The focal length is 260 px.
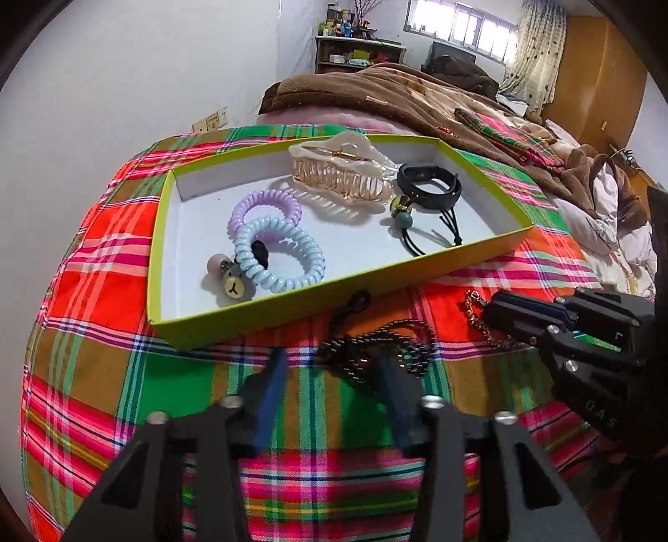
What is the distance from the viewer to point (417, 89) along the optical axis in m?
0.60

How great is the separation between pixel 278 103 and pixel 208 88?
2.598ft

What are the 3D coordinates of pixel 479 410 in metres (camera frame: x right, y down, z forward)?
(0.083, 0.068, 0.113)

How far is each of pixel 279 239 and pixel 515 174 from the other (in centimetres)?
39.0

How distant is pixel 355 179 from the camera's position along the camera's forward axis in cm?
17.2

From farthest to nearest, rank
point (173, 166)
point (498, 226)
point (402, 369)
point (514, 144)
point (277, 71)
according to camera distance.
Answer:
point (277, 71)
point (514, 144)
point (173, 166)
point (498, 226)
point (402, 369)

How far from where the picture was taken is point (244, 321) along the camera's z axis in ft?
0.37

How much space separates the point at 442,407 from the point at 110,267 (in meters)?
0.22

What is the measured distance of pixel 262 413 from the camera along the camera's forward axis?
7.4cm

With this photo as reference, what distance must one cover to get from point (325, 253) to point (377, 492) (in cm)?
14.0

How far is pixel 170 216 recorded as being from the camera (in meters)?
0.16

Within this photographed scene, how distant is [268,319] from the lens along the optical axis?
120 millimetres

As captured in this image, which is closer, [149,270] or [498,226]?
[149,270]

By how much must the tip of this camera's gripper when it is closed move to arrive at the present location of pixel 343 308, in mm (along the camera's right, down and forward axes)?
(7, -23, 8)

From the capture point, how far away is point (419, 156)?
0.25 metres

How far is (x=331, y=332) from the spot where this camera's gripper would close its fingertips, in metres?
0.01

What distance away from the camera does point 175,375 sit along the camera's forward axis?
112 mm

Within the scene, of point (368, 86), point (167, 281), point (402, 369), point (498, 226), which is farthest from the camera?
point (368, 86)

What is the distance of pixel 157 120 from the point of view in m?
0.62

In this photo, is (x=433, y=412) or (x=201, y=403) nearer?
(x=433, y=412)

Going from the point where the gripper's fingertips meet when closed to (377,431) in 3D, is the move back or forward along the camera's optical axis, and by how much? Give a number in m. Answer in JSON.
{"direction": "back", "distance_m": 0.024}

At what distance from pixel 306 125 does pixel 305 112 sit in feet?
0.45

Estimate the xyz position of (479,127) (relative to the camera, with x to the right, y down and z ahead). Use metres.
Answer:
(0.416, -0.444, 0.522)

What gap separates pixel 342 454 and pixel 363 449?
0.034 ft

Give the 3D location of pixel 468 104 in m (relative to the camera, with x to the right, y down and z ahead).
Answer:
(0.578, -0.760, 0.752)

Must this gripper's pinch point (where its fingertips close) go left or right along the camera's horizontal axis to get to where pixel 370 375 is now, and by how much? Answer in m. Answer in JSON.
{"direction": "right", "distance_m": 0.020}

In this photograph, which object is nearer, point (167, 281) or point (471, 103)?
point (167, 281)
